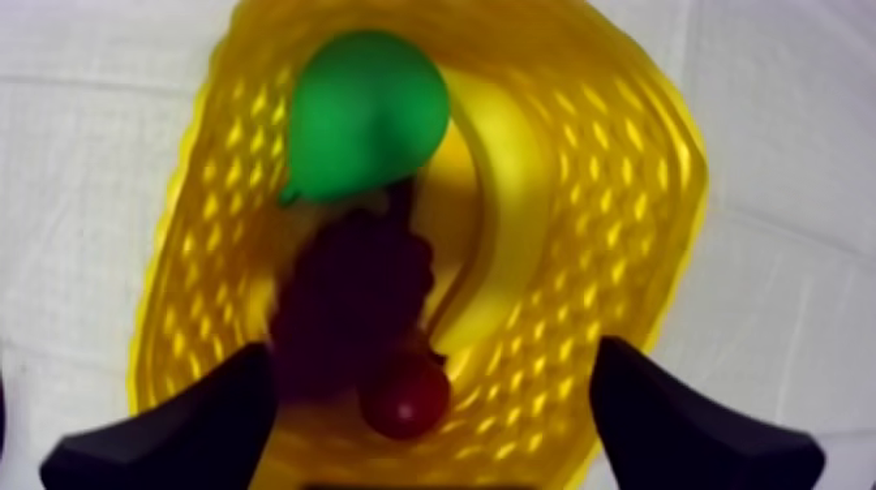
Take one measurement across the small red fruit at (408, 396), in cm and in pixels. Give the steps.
Physical size ≈ 3.7 cm
Edge pixels: (382, 369), (437, 426)
Size in the image = √((437 − 382)² + (426 − 369)²) = 79 px
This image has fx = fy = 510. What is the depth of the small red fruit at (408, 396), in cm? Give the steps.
Depth = focal length × physical size / size in the image = 510 × 3.7 / 79 = 23.9 cm
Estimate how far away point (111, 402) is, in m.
0.237
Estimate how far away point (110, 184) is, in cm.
21.9
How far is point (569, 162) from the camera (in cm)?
20.9
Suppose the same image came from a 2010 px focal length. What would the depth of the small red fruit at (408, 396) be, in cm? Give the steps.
Depth = focal length × physical size / size in the image = 2010 × 3.7 / 79 = 94.1 cm
